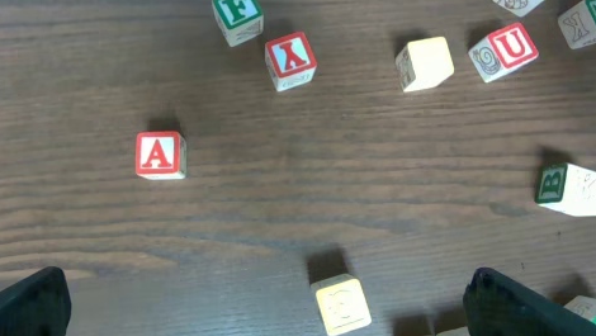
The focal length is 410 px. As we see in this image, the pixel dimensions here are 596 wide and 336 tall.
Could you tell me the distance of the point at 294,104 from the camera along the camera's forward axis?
1.067 ft

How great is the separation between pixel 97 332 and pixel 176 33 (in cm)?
23.6

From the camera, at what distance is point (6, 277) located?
0.945 feet

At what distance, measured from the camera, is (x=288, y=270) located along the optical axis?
30.8 centimetres

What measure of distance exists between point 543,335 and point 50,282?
9.5 cm

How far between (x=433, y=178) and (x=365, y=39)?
12.3cm

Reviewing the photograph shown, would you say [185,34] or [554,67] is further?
[554,67]

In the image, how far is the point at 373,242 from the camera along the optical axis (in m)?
0.32

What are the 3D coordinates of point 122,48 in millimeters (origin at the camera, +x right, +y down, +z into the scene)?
(-142, -96, 318)

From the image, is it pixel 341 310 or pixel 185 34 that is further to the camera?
pixel 185 34

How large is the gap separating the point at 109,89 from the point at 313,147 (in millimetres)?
168

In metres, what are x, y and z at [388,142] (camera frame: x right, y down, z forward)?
(0.070, -0.020, 0.328)

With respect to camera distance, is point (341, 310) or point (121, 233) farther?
point (121, 233)

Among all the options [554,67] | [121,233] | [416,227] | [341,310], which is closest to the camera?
[341,310]

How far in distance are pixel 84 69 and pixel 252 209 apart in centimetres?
17.6

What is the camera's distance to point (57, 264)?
0.961ft

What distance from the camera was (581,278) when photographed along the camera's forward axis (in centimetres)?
32.9

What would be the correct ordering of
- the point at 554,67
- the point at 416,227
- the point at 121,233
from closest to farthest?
the point at 121,233 < the point at 416,227 < the point at 554,67

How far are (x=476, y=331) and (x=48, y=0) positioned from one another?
375 millimetres

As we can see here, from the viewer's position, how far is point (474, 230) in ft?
1.07

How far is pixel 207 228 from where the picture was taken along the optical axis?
1.006ft

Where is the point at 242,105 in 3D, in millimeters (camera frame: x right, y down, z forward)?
(-44, -49, 321)

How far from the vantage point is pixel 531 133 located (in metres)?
0.34
